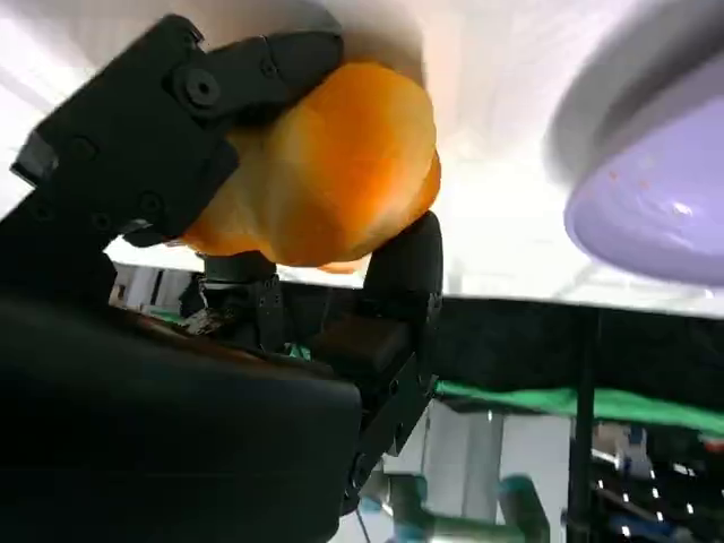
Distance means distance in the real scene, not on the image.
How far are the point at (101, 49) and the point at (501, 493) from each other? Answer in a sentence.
The vector from the point at (101, 49) to the point at (501, 493) has a length of 149.8 cm.
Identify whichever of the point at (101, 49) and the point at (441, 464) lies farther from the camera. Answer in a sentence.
Of the pair the point at (101, 49) and the point at (441, 464), the one farther out is the point at (441, 464).
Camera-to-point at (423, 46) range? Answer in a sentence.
The point at (423, 46) appears at a camera distance of 12.1 cm.
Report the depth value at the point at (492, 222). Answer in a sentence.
Measured from the camera, the point at (492, 222) is 24.5 cm away.
